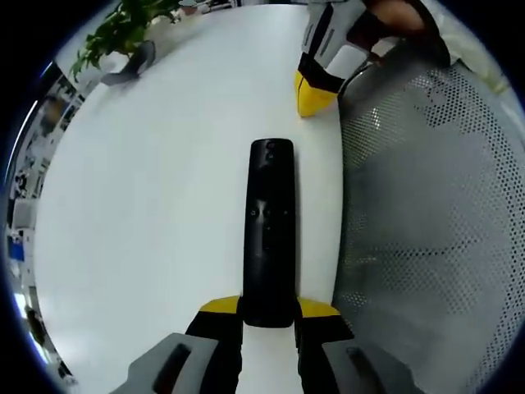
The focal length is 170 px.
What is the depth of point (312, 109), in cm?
13.7
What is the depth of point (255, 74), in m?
0.186
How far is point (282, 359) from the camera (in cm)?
10.5
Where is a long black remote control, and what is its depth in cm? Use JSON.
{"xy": [268, 301], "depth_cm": 9.8}
